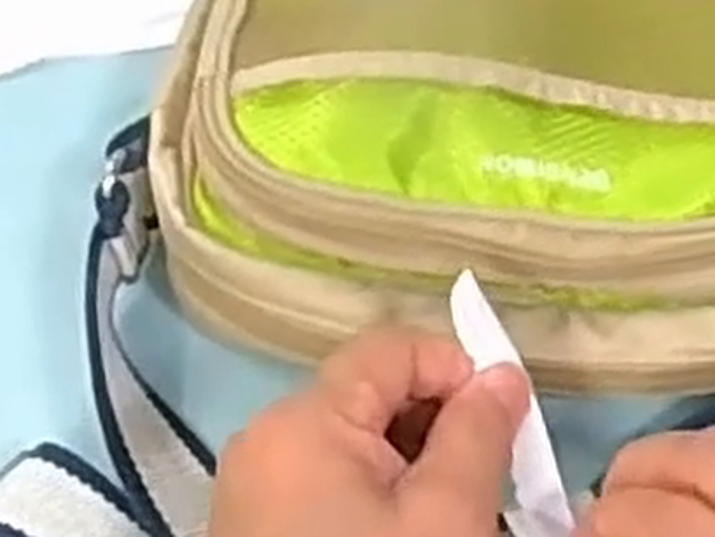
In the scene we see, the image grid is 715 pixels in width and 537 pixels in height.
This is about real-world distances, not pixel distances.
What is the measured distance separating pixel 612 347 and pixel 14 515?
0.547 ft

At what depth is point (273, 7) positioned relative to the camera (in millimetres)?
420

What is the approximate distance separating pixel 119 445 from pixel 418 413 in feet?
0.280

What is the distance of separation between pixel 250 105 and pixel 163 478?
0.105 m

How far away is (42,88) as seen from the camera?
0.487 m

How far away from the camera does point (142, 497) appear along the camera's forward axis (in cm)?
37.8

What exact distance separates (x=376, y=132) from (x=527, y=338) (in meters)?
0.074

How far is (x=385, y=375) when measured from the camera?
33.0 cm

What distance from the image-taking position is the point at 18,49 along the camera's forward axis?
1.640 ft

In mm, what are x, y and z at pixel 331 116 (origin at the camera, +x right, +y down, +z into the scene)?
(-7, -44, 392)

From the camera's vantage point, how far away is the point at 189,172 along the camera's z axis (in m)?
0.412

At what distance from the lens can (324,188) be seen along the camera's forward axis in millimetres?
385

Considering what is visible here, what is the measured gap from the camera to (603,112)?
15.48 inches

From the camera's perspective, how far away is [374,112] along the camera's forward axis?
39.0 cm

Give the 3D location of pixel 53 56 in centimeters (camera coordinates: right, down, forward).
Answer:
(-10.8, -7.6, 49.8)

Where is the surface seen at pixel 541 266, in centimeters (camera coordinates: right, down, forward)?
(5.3, -0.1, 38.8)
